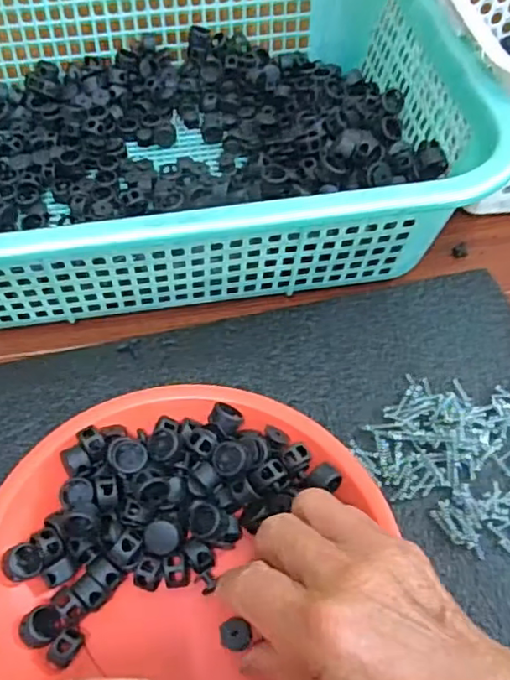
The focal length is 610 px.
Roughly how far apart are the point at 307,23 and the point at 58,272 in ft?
1.064

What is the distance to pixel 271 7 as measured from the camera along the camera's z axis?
51.8 cm

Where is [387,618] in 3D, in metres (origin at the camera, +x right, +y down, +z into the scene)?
(0.045, 0.095, 0.201)

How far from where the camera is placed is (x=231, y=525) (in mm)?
287

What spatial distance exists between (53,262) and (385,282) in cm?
21.0

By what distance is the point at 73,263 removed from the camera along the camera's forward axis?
1.104ft

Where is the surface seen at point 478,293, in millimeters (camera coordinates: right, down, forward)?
(141, -27, 409)

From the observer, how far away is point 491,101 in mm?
368

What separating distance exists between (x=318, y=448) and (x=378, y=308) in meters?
0.123

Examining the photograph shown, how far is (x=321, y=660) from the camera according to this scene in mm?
192

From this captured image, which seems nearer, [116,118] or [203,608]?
[203,608]

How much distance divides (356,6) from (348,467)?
0.377 meters

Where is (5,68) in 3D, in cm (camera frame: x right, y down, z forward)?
(-20.0, -21.2, 50.2)

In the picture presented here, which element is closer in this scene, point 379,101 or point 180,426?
point 180,426

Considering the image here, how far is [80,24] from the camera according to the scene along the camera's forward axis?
0.496m

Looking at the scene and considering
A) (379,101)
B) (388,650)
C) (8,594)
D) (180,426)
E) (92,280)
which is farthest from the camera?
(379,101)

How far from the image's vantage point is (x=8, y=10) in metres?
0.481

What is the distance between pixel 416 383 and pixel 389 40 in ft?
0.875

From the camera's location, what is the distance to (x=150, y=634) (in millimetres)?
273

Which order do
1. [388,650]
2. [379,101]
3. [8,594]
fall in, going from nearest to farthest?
[388,650] → [8,594] → [379,101]

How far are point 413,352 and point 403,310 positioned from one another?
32mm

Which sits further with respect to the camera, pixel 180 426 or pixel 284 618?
pixel 180 426

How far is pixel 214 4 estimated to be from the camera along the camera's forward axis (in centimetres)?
50.8
